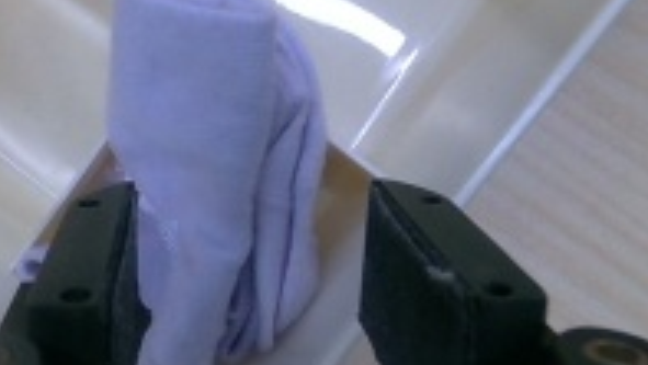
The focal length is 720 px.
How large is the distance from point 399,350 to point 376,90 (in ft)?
0.394

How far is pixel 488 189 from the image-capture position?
0.210 metres

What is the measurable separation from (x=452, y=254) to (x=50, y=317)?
44mm

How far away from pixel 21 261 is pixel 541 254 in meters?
0.142

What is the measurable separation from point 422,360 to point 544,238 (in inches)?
5.45

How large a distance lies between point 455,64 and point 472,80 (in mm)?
24

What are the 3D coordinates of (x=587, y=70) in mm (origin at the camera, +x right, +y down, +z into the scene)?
(70, -30, 210)

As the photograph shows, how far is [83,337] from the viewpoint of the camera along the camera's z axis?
0.069 metres

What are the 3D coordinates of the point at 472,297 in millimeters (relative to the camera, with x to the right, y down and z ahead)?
(14, 11, 75)

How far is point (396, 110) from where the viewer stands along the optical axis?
201mm

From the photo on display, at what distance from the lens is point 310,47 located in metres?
0.198

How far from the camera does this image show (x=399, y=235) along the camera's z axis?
91 millimetres

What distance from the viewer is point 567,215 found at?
214 millimetres

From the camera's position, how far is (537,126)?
21.0cm

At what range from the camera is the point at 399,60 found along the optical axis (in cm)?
20.1

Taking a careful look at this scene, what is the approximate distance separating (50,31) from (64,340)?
0.142 m

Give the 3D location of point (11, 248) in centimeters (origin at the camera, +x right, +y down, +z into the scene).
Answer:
(-7.2, 1.5, 15.7)

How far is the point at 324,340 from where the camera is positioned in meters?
0.138
